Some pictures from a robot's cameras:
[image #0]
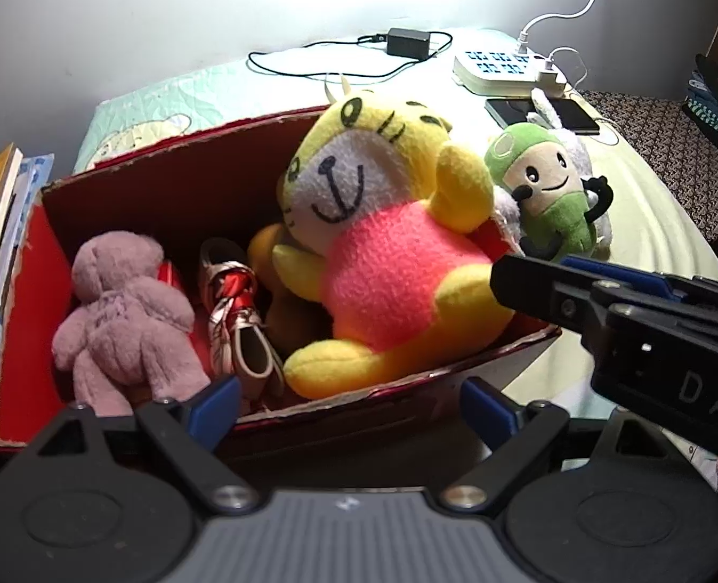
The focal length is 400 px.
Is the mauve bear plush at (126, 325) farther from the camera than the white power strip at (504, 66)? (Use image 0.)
no

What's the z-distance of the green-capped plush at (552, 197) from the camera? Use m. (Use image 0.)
approx. 0.28 m

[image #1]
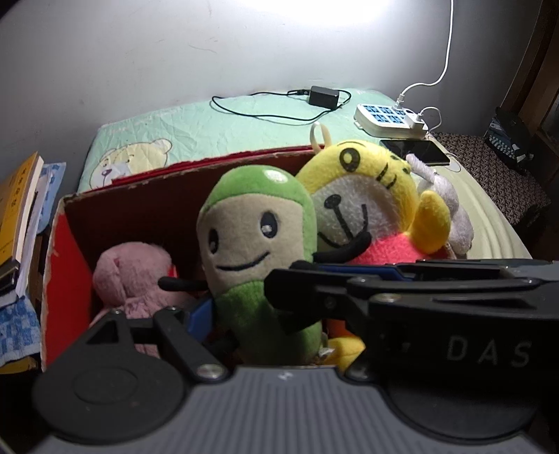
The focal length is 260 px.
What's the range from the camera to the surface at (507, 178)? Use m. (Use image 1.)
approx. 0.77 m

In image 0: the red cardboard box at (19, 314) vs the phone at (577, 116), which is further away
the phone

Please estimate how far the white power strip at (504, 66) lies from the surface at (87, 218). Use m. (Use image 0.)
approx. 0.55 m

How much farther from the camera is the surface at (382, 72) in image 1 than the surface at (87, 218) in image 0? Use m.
0.38 m

